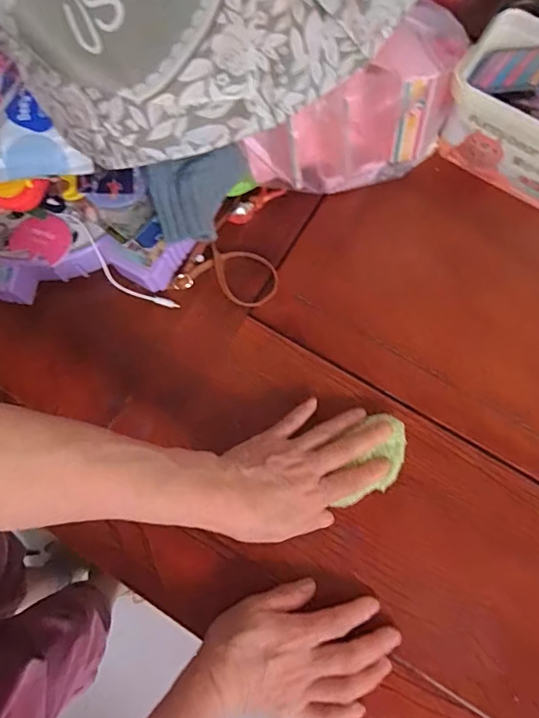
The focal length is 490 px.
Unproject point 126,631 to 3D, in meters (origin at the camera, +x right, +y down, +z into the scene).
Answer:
(-0.320, 0.601, 1.129)

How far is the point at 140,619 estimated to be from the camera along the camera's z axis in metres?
1.144

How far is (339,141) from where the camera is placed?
43.4 centimetres

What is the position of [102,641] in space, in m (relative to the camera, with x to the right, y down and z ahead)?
(-0.263, 0.439, 0.796)

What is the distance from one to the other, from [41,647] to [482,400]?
22.12 inches

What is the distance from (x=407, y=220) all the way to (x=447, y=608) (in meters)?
0.365

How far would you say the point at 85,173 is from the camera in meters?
0.406

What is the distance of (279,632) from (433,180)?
449 mm

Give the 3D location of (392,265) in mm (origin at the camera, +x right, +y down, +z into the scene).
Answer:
(125, -98, 496)

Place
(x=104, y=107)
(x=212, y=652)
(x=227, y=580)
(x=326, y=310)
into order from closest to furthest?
(x=104, y=107) → (x=212, y=652) → (x=227, y=580) → (x=326, y=310)

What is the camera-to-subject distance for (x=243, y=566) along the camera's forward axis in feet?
1.425

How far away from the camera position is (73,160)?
39.8 centimetres

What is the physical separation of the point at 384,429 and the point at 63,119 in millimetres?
367

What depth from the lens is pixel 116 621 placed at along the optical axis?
3.744 feet

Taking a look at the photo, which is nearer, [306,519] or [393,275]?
[306,519]

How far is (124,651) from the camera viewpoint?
43.27 inches

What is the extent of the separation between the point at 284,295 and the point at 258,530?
8.78 inches

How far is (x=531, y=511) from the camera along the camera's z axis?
17.52 inches

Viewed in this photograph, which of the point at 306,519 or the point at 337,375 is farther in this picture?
the point at 337,375

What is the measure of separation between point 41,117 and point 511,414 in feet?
1.620

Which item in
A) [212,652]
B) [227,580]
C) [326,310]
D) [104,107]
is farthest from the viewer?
[326,310]

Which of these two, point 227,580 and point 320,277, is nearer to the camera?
point 227,580

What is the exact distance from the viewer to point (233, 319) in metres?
0.483
